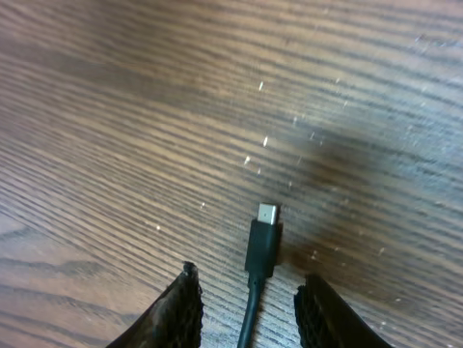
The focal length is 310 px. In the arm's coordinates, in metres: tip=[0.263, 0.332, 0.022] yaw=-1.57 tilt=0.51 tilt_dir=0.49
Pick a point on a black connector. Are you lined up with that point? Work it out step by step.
Black connector: at (262, 240)
Spot straight below the gripper: (275, 264)
Error right in the image: about -0.004 m
Error up in the image: about 0.009 m
Image right, in the arm's axes = (cos(yaw), sin(yaw)) = (cos(-1.57), sin(-1.57)) = (0.001, -1.000)
Image up, in the arm's axes = (-sin(yaw), cos(yaw)) = (1.000, 0.001)
Move = error right * image right + error up * image up = -0.004 * (0.001, -1.000) + 0.009 * (1.000, 0.001) = (0.009, 0.004) m
New position = tip + move = (0.263, 0.332) + (0.009, 0.004) = (0.272, 0.336) m
Length of the move = sqrt(0.009^2 + 0.004^2) = 0.010 m
Lined up (within 0.02 m)? 0.010 < 0.02, so yes
